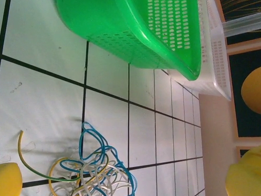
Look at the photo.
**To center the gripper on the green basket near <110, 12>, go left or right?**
Left.

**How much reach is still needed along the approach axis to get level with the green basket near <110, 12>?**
Around 0.124 meters.

